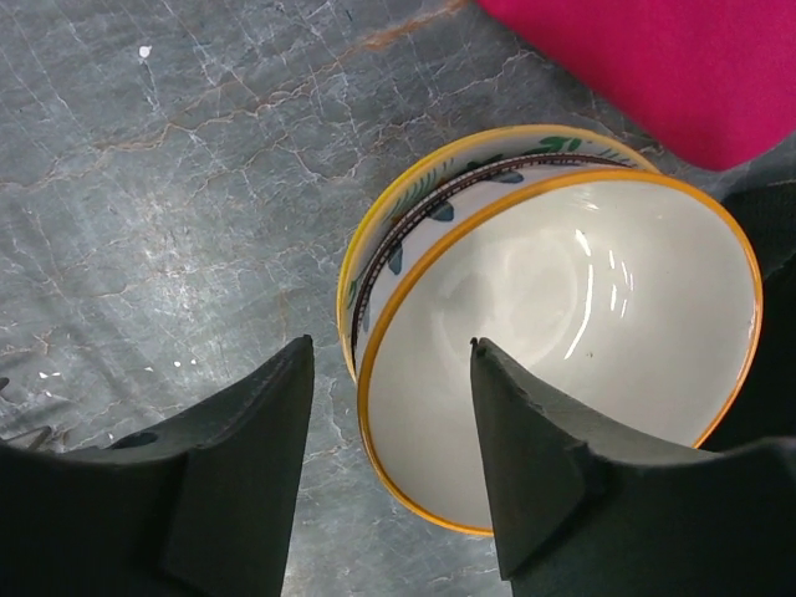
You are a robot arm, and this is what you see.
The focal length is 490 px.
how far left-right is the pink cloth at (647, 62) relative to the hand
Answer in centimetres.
Something like 9.0 cm right.
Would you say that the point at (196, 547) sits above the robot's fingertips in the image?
No.
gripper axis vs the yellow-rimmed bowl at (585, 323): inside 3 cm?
No
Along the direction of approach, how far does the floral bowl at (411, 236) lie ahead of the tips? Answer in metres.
Still 0.017 m.
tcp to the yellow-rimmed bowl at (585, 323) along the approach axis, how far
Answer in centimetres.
It's 2.4 cm.
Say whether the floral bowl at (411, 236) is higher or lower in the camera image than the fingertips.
In the camera image, the floral bowl at (411, 236) appears higher than the fingertips.
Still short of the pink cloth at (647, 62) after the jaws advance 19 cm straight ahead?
No
